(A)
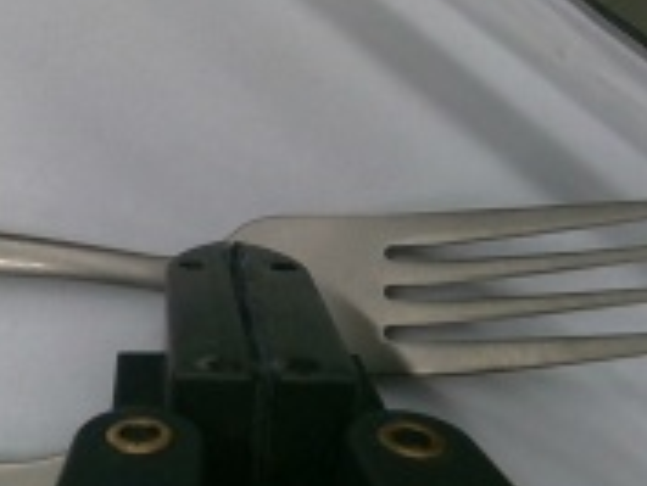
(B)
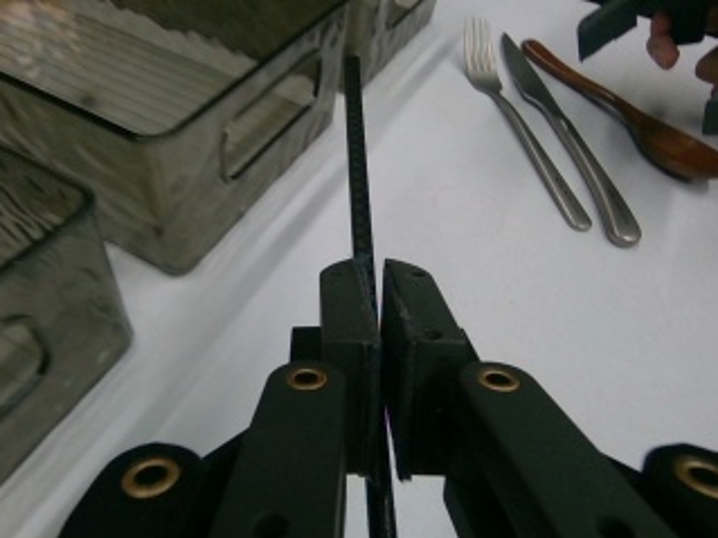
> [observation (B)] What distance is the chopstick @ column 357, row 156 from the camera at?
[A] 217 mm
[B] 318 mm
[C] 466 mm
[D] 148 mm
[D]
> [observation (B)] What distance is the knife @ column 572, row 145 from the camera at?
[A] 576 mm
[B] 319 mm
[B]
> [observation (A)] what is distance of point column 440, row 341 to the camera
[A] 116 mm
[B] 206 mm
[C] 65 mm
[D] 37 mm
[A]
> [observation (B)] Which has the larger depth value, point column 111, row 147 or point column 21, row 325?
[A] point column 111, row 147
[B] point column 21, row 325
[A]
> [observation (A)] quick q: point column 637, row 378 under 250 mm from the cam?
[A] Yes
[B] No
[A]
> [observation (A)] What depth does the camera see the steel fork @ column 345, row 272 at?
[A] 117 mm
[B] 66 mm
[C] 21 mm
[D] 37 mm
[A]
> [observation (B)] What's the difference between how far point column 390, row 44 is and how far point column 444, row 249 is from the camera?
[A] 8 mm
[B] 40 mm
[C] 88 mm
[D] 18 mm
[C]
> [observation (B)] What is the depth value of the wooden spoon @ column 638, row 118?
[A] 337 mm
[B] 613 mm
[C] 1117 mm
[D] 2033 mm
[A]
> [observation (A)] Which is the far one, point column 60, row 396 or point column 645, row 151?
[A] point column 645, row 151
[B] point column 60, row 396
[A]
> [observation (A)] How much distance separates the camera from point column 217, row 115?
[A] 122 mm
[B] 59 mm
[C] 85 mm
[A]
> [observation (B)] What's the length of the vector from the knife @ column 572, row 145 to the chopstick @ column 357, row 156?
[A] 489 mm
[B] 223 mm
[B]
